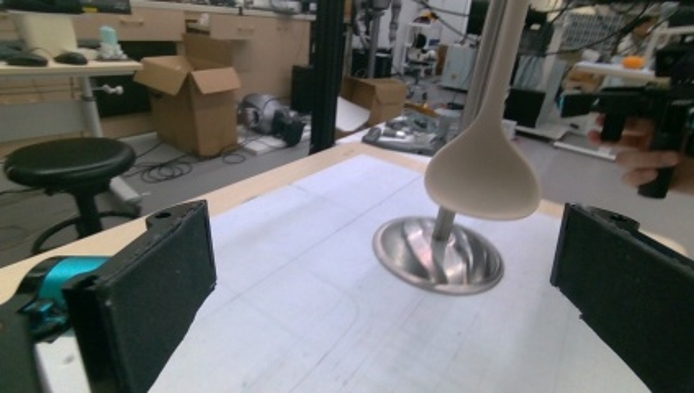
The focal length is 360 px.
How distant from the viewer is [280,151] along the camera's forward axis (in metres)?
2.419

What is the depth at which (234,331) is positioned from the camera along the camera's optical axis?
0.290 meters

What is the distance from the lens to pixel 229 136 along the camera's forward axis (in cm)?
229.9

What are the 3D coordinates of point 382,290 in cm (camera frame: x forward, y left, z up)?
(34.9, -3.4, -9.2)

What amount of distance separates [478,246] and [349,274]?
16.2 centimetres

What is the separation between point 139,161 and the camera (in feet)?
6.825

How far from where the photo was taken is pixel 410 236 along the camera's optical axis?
1.402 ft

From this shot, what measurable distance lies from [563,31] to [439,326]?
13.592ft

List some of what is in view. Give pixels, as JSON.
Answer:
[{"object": "beige ladle", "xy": [482, 164]}]

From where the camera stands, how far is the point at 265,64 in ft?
9.882

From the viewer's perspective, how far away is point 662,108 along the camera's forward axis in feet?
1.115

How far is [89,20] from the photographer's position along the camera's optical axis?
6.505 ft

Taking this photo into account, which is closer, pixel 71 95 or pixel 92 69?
pixel 92 69

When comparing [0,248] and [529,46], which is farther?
[529,46]

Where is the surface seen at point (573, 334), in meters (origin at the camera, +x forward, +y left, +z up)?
(0.319, -0.205, -0.125)

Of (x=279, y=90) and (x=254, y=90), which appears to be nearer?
(x=254, y=90)

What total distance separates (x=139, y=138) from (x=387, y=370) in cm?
265.3

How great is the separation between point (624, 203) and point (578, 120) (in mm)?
1824
